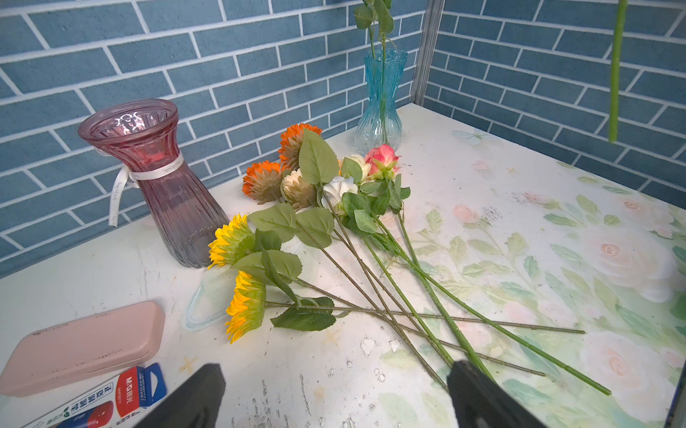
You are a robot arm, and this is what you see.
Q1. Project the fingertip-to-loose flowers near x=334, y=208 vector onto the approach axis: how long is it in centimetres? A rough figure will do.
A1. 31

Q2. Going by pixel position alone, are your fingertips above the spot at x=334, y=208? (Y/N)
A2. N

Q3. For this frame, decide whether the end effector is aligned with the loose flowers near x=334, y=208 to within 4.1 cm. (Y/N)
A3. N

